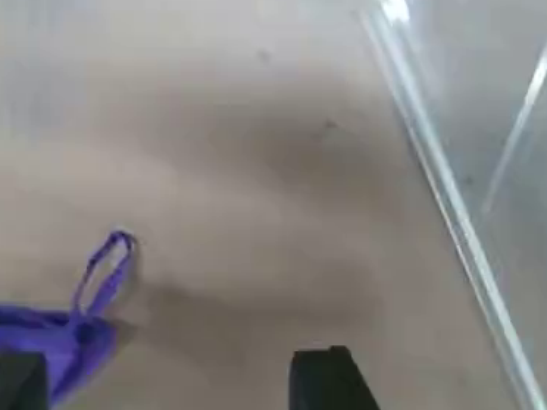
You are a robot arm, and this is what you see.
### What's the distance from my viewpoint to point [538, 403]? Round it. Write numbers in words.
twenty-five centimetres

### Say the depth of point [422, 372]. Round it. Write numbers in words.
twenty-five centimetres

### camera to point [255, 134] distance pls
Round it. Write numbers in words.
twenty-three centimetres

